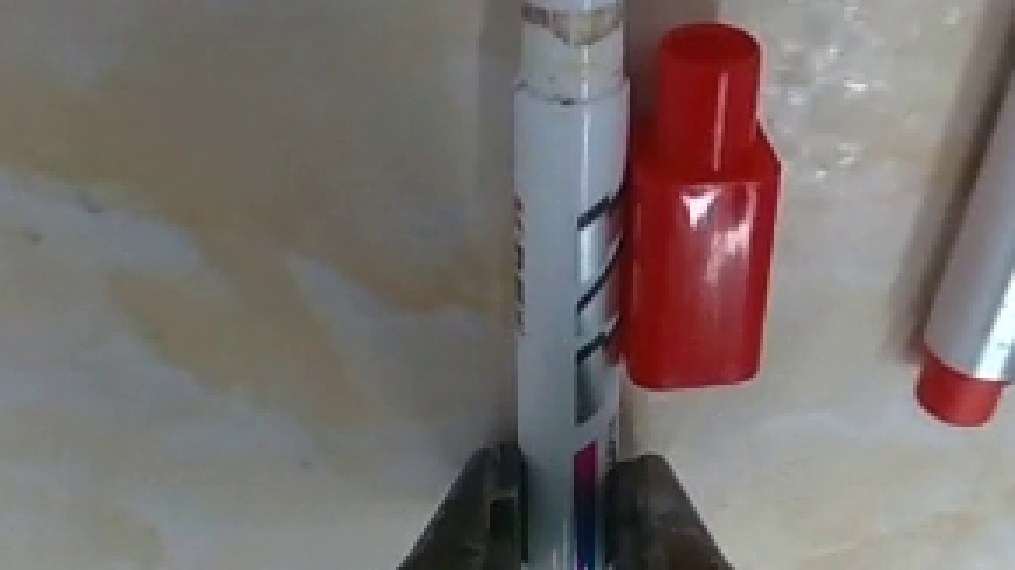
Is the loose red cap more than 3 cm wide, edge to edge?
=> No
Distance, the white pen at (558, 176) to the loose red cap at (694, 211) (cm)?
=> Around 1.3 cm
